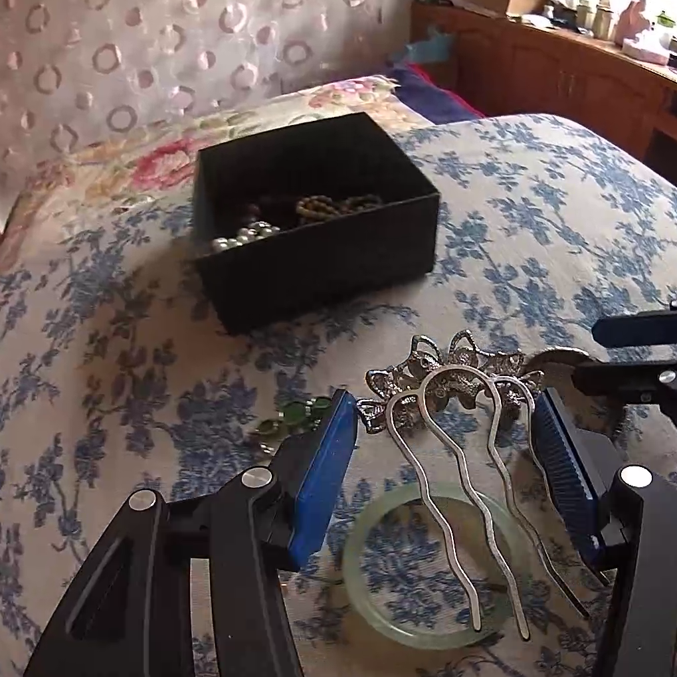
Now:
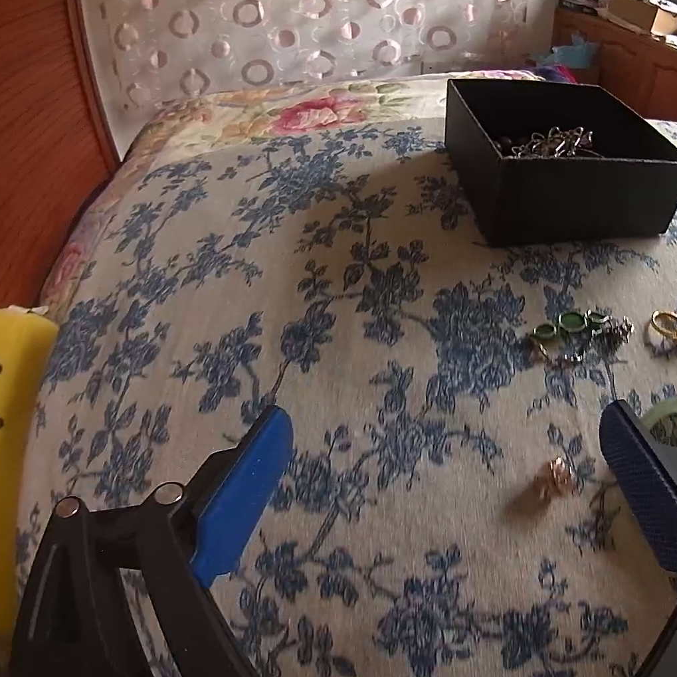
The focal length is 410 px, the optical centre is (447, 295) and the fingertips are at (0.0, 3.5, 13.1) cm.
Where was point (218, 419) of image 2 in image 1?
[47, 532]
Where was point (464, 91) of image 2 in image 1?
[208, 164]
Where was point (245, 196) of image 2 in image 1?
[51, 308]
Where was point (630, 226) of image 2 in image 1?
[385, 275]
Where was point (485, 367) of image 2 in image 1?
[216, 471]
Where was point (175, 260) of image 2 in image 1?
[7, 384]
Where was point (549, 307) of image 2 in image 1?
[279, 396]
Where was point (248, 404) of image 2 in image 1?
[62, 519]
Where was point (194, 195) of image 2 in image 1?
[18, 311]
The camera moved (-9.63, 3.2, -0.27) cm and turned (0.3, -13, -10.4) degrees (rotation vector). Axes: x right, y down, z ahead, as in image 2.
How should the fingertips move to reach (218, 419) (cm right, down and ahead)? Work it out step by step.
Match in image 1: (47, 532)
Lens distortion: too large to triangulate
Depth by eye ≈ 14.7 cm
Right of the camera ≈ -9.6 cm
Down from the camera ≈ 5.2 cm
Offset = (right, down, depth) - fingertips = (-9.6, 5.2, 14.7) - (0.0, 3.5, 13.1) = (-9.6, 1.7, 1.6) cm
Between the fingers? no
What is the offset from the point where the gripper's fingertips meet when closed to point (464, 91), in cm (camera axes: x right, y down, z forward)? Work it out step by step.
Match in image 1: (208, 164)
Lens distortion: too large to triangulate
Depth by eye ≈ 27.0 cm
Right of the camera ≈ 1.3 cm
Down from the camera ≈ -14.8 cm
Offset = (right, down, depth) - fingertips = (1.3, -14.8, 27.0) - (0.0, 3.5, 13.1) = (1.3, -18.3, 13.9) cm
Between the fingers? no
